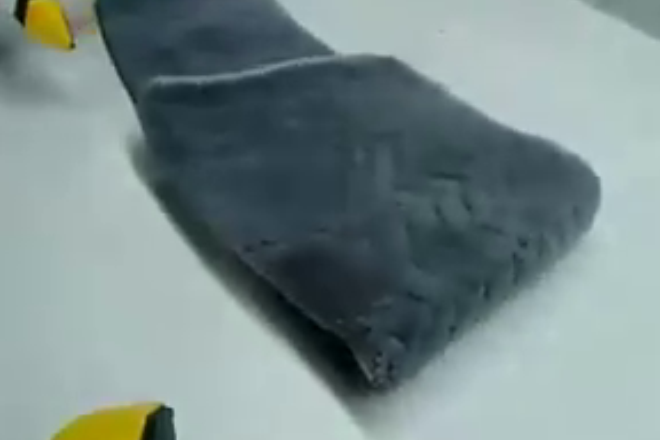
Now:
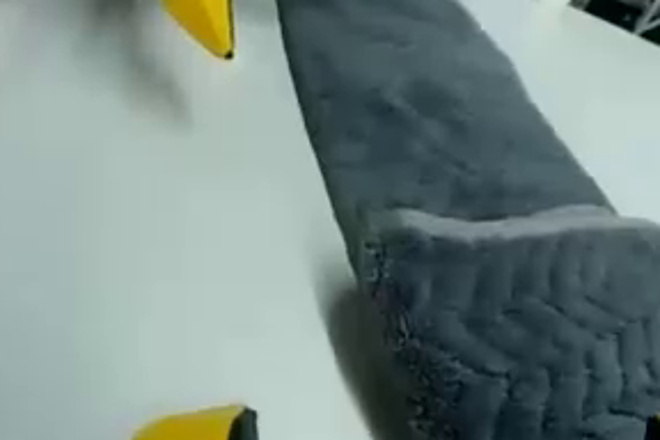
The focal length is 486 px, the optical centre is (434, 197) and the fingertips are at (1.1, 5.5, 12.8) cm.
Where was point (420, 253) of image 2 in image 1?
[163, 95]
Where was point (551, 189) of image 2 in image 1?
[291, 60]
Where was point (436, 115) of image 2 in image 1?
[208, 46]
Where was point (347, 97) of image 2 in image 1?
[146, 54]
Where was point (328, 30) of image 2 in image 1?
[133, 20]
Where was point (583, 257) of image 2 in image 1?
[299, 85]
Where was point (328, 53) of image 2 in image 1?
[133, 34]
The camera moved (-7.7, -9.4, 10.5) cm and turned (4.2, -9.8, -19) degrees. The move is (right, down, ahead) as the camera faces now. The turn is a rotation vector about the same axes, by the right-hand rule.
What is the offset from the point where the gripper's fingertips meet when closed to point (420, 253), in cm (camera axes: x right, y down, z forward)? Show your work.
In image 1: (163, 95)
Lens distortion: too large to triangulate
Depth ≈ 15.1 cm
Right of the camera = (x − centre x) × depth / focal length = (420 − 434) × 15.1 / 486 = -0.4 cm
Down from the camera = (y − centre y) × depth / focal length = (253 − 197) × 15.1 / 486 = 1.7 cm
Offset = (right, down, depth) − fingertips = (-0.4, 1.7, 15.1) − (1.1, 5.5, 12.8) = (-1.5, -3.8, 2.3) cm
Between the fingers? no
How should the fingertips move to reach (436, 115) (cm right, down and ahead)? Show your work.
In image 1: (208, 46)
Lens distortion: too large to triangulate
Depth ≈ 27.8 cm
Right of the camera = (x − centre x) × depth / focal length = (436 − 434) × 27.8 / 486 = 0.1 cm
Down from the camera = (y − centre y) × depth / focal length = (115 − 197) × 27.8 / 486 = -4.7 cm
Offset = (right, down, depth) − fingertips = (0.1, -4.7, 27.8) − (1.1, 5.5, 12.8) = (-1.0, -10.2, 15.0) cm
Between the fingers? no
